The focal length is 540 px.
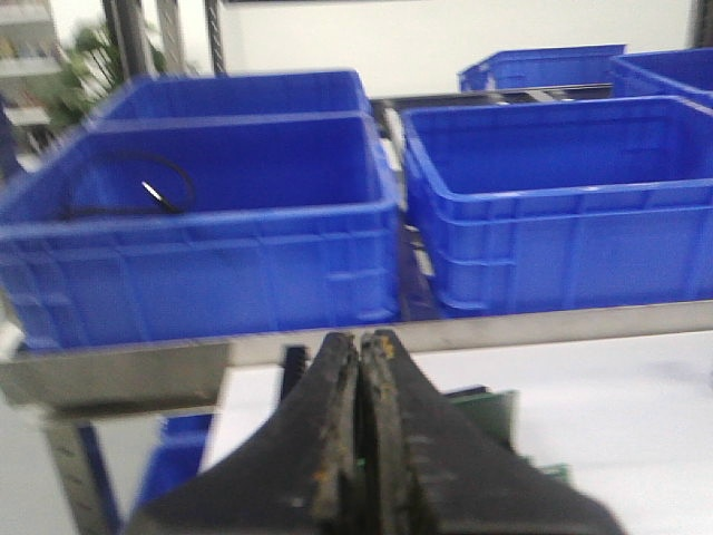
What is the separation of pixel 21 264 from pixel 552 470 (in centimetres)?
50.5

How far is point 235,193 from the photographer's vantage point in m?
0.837

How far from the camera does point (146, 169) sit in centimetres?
80.1

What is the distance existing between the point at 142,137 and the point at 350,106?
1.500 feet

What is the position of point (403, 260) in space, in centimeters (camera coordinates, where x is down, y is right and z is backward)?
(2.3, 6.1, -71.9)

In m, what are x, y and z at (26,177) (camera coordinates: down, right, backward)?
(-0.074, -0.378, -0.629)

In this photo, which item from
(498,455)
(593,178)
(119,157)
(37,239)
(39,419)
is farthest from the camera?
(593,178)

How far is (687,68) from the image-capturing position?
3.745ft

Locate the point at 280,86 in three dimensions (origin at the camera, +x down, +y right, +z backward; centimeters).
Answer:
(-31.8, -15.7, -111.4)

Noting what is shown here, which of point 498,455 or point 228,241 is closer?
point 498,455

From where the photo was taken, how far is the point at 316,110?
3.697 feet

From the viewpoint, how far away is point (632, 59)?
1.136m

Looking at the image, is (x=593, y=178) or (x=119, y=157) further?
(x=593, y=178)

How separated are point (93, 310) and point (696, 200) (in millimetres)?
634

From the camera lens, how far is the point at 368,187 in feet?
2.615

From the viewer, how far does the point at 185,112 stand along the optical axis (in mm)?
1131

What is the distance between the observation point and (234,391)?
1.859ft

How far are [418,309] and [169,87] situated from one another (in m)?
0.767

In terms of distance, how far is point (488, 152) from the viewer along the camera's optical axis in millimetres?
847

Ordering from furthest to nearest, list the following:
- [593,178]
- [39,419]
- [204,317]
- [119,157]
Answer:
[593,178], [119,157], [39,419], [204,317]

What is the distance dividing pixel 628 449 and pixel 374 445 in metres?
0.451

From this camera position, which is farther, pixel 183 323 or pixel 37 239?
pixel 183 323

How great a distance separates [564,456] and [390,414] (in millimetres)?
434
